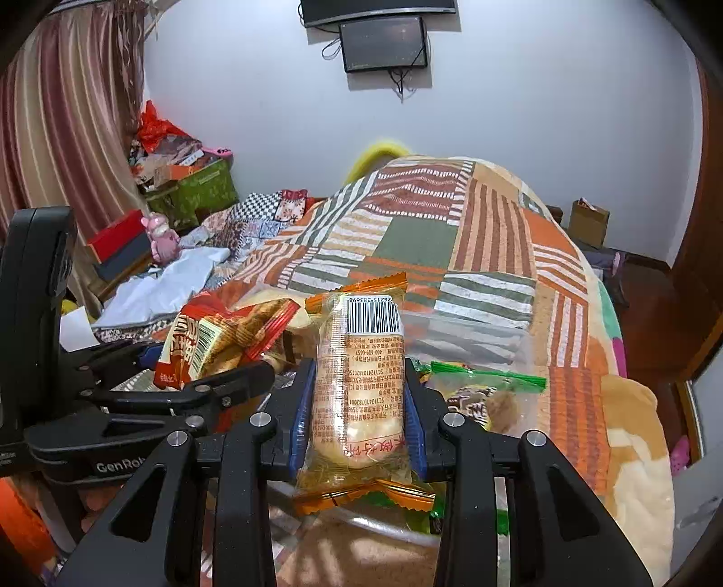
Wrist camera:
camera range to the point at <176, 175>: 116.8 cm
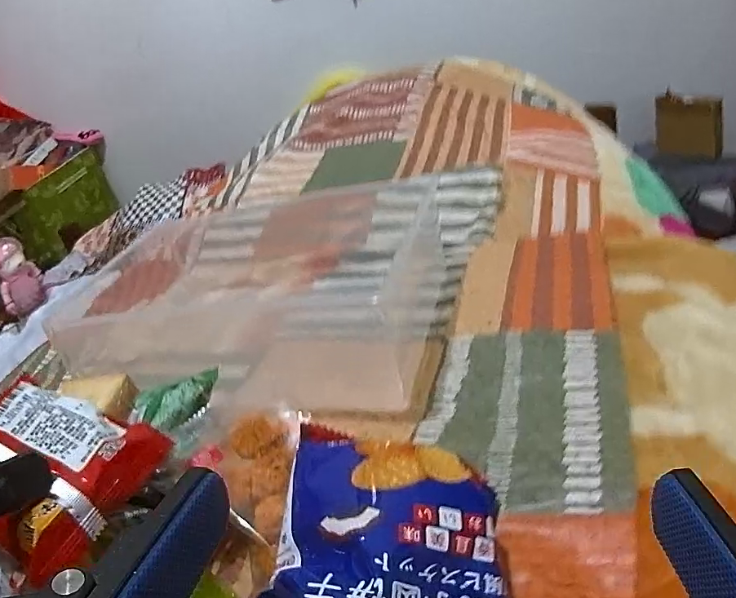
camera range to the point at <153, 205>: 113.2 cm
